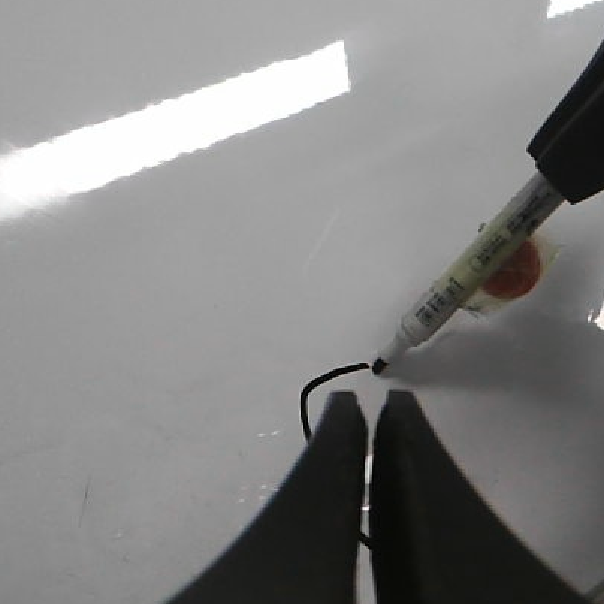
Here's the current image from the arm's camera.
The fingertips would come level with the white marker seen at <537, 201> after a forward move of 6.0 inches.
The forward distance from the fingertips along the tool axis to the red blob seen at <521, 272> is 6.4 inches.
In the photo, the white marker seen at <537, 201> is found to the right of the gripper.
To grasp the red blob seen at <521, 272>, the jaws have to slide right.
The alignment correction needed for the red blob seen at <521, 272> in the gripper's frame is 2.4 inches right and 1.6 inches down.
